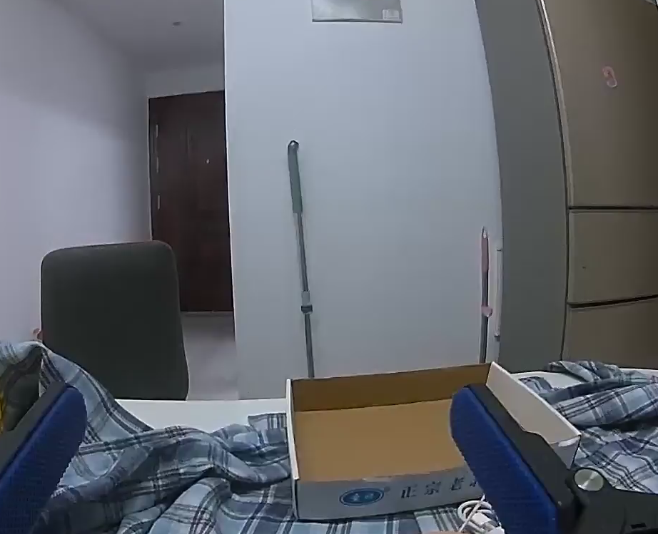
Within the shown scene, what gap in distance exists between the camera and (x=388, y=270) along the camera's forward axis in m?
1.503

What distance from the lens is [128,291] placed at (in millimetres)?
991

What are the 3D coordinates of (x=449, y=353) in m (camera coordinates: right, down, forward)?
(0.448, 0.316, 1.547)

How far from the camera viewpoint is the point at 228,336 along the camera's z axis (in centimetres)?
357.6

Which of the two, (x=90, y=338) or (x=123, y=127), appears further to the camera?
(x=123, y=127)

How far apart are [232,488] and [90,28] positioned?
3.465 meters

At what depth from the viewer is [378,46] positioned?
141.7 centimetres

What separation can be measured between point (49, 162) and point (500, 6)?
8.258ft

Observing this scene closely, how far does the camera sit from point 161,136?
155.76 inches

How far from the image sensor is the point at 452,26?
55.69 inches

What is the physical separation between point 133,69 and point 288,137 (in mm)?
3027

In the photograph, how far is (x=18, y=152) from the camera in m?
1.901

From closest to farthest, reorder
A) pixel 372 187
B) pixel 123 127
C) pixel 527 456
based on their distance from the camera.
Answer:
pixel 527 456
pixel 372 187
pixel 123 127

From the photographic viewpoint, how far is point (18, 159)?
74.39 inches

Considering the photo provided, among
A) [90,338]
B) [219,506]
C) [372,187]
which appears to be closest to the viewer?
[219,506]

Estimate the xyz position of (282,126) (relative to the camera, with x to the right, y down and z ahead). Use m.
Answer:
(-0.150, -0.479, 1.437)

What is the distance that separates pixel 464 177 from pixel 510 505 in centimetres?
150.9

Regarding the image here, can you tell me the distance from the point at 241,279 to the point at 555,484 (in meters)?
1.452

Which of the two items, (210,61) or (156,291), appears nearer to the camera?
(156,291)

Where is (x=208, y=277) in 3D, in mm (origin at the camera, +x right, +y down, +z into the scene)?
(-1144, 105, 4083)

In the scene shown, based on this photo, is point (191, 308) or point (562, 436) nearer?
point (562, 436)

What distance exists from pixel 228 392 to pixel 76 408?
2.497m

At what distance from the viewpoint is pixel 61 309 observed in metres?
0.908
